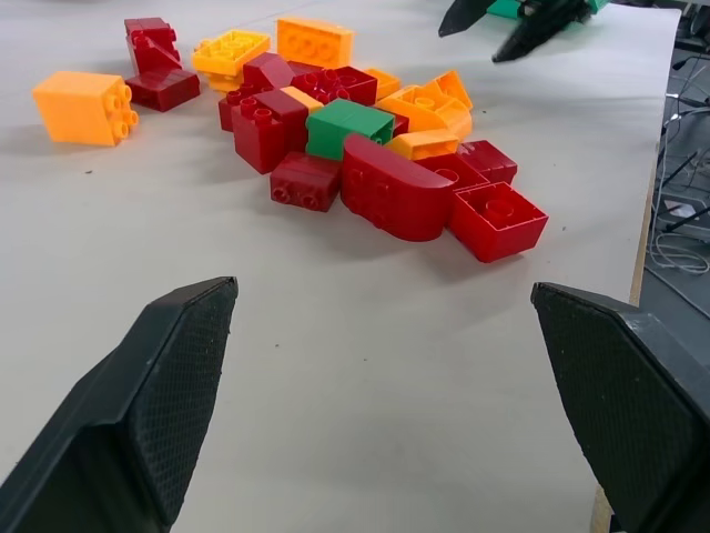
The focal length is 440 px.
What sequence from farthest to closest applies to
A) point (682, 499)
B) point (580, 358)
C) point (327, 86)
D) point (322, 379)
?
1. point (327, 86)
2. point (322, 379)
3. point (580, 358)
4. point (682, 499)

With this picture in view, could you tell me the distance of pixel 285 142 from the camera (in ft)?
0.811

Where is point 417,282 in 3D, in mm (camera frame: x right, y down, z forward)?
(29, 7, 205)

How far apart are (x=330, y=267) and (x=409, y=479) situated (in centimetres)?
10.2

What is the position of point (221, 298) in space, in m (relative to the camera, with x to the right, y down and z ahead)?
(-0.028, 0.006, 0.092)

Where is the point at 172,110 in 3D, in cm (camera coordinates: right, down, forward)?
(-13.0, -11.3, 30.9)

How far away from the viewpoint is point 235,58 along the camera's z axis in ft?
0.994

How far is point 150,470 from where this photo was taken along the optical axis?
6.0cm

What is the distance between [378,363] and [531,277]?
0.314 feet

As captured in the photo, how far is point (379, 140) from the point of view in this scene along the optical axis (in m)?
0.233

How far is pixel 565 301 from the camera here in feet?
0.286

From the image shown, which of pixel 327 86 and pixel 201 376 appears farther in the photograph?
pixel 327 86

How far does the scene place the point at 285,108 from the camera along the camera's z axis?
242 millimetres

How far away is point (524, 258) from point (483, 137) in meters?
0.127

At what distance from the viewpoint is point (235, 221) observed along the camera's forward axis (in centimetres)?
22.7

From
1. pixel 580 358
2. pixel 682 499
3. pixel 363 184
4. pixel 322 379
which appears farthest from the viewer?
pixel 363 184

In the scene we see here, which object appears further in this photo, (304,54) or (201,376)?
(304,54)

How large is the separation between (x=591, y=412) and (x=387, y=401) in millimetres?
87

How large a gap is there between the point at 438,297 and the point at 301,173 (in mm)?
96

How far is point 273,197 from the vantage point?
23.3 cm

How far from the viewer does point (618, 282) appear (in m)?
0.217

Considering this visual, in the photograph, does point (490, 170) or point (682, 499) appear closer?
point (682, 499)

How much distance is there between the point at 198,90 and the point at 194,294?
0.294 meters
